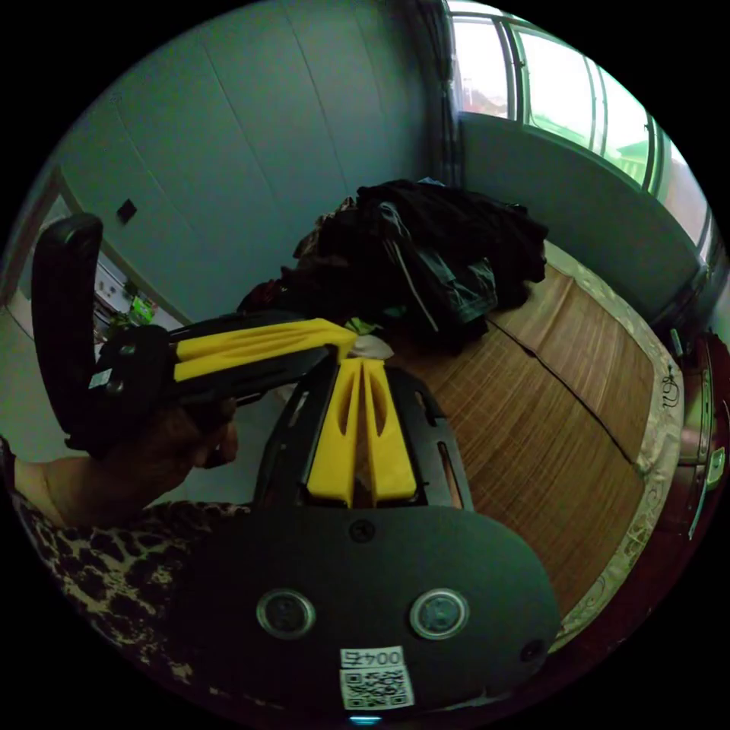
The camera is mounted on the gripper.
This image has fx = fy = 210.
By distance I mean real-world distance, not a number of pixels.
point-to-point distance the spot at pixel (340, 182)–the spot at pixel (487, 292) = 1882 mm
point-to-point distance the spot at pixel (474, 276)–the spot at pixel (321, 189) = 1749 mm
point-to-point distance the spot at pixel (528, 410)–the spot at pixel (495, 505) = 417 mm
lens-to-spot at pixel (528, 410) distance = 745 mm
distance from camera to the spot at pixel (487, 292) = 846 mm
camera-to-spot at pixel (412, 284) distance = 864 mm
